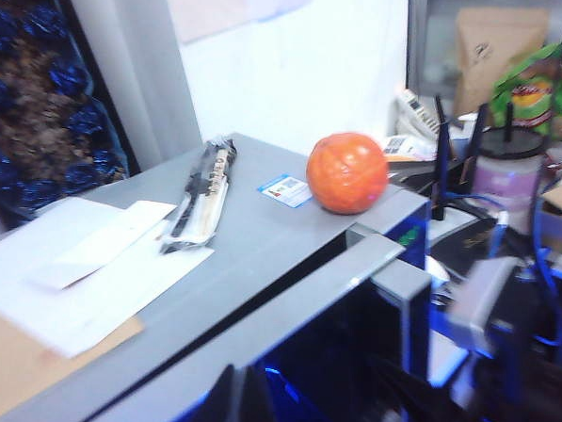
With 10 centimetres more along my pointing direction, would I still be short of the orange located at [347, 171]? Answer yes or no. -> Yes.
The orange located at [347, 171], left or right of the fingertips, and how much? In centimeters, please. -> 6.4 centimetres right.
